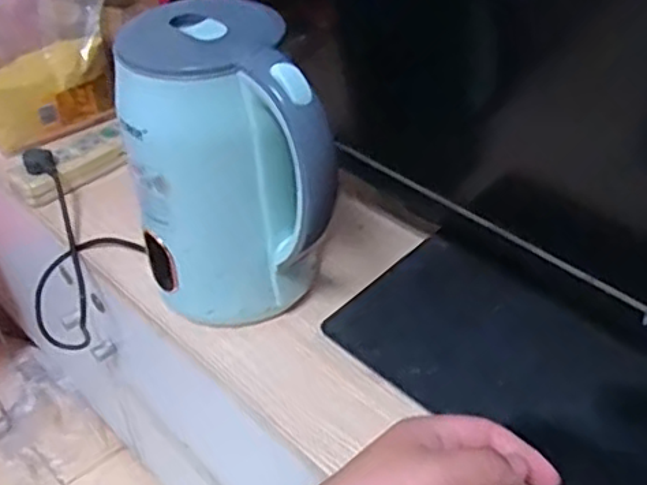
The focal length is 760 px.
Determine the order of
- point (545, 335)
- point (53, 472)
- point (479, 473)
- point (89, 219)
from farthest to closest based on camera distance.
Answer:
point (53, 472), point (89, 219), point (545, 335), point (479, 473)

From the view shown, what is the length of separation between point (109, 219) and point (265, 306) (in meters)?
0.282

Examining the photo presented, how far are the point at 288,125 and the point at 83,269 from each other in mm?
348

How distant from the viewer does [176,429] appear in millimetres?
933

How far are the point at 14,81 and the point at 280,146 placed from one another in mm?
482

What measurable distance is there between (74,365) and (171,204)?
2.185ft

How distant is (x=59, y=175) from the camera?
33.64 inches

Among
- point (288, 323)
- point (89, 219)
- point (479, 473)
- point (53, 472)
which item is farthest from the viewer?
point (53, 472)

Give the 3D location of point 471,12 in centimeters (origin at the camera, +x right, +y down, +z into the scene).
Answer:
(39.2, -60.6, 199.5)

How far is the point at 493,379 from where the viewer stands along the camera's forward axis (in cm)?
60.2

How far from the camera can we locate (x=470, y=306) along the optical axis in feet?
2.166

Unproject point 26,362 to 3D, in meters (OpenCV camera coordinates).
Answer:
(-0.476, 0.192, 1.226)

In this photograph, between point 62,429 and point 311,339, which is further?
point 62,429

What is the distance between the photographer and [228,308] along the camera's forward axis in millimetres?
656

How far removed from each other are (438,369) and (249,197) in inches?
8.08

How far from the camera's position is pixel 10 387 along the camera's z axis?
3.986 feet

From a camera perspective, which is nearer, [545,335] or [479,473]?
[479,473]

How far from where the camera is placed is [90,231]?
841 mm

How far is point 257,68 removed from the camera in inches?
21.07

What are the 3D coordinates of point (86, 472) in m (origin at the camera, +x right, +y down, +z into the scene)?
(-0.360, 0.349, 1.167)

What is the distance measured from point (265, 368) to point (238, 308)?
58mm

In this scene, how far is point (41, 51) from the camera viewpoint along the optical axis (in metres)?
0.927

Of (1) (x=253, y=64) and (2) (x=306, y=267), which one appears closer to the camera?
(1) (x=253, y=64)
